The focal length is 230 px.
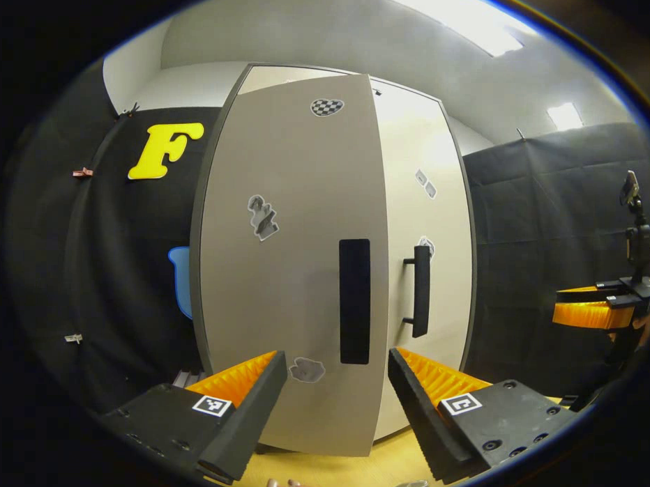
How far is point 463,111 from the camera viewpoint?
4.588ft

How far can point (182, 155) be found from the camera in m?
0.681

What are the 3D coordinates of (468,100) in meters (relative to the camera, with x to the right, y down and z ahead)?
(1.189, -1.397, 1.218)

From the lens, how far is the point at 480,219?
1.055 metres

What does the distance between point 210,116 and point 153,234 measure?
0.632m

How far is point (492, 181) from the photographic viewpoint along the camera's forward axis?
93.2 centimetres

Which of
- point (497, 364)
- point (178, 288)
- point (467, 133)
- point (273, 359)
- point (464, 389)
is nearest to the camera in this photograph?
point (464, 389)

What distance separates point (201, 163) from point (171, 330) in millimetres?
722

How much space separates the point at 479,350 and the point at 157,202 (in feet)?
5.774

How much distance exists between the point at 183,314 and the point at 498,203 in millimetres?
1566

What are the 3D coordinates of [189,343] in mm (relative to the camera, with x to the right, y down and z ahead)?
(-516, 422, 647)

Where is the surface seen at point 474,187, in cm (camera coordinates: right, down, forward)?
(87.3, -38.4, 106.1)

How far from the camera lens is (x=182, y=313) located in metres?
0.654

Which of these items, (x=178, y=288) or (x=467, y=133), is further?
(x=467, y=133)

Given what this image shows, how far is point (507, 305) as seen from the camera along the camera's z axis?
841 mm

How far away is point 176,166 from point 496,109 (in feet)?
7.555

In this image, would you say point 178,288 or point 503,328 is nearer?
point 178,288

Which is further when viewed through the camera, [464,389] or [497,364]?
[497,364]

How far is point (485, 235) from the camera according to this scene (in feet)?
3.362

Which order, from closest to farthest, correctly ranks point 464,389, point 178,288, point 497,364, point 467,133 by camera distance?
point 464,389 < point 178,288 < point 497,364 < point 467,133

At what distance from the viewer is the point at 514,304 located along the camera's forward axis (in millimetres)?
801

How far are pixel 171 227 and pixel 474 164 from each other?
1525 mm

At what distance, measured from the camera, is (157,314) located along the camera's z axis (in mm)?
602
